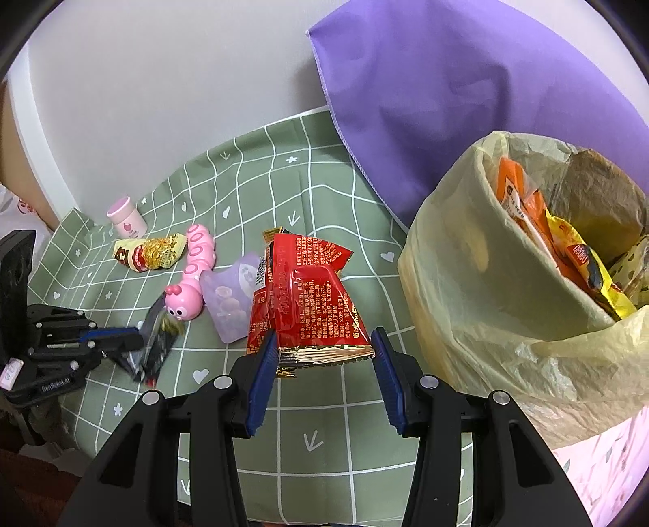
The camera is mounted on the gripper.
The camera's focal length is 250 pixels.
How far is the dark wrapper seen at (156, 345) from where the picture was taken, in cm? 18.7 cm
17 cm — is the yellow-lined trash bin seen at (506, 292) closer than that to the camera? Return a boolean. True
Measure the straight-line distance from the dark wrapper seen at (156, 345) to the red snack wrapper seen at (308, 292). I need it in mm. 168 mm
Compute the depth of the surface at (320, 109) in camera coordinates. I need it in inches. 10.2 in
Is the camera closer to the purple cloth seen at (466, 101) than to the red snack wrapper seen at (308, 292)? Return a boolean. False
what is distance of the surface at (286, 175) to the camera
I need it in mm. 264 mm
